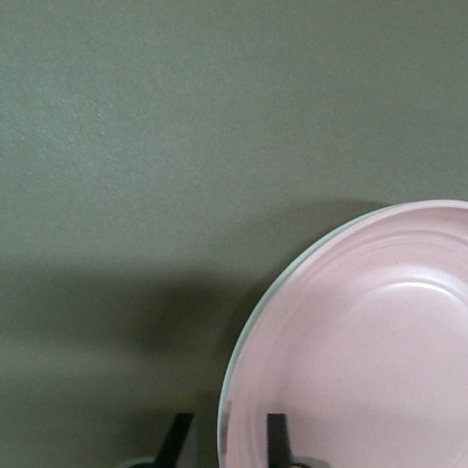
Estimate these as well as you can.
how much the gripper must go left-right, up-down and front-back for touching the beige plate @ (252, 326)?
That's 0.008 metres to the right, 0.038 metres up and 0.024 metres forward.
